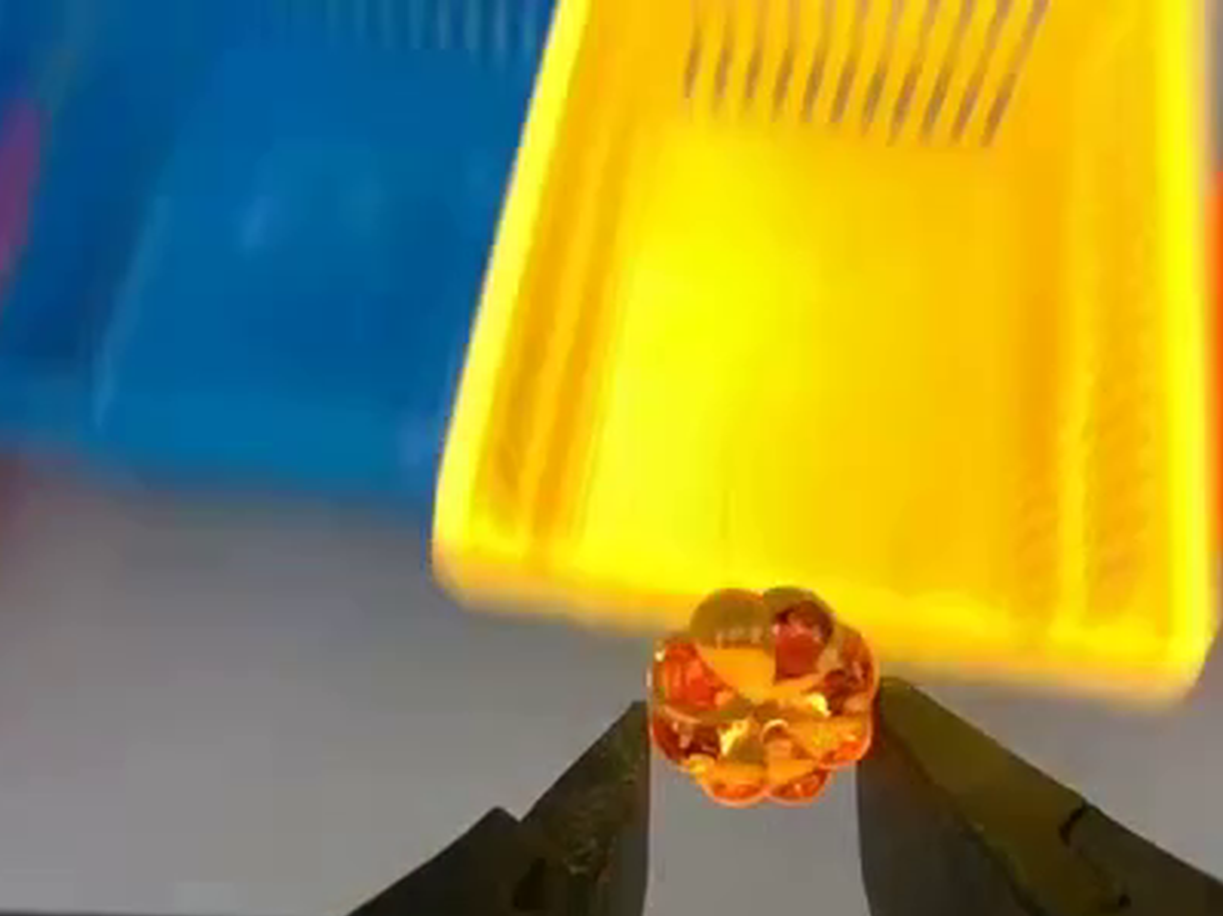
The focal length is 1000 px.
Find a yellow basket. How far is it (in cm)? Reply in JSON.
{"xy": [838, 363], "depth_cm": 21.9}
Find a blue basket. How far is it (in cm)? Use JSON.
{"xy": [163, 286], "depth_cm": 22.9}
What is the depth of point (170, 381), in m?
0.220
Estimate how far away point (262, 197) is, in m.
0.237
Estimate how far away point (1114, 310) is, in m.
0.181
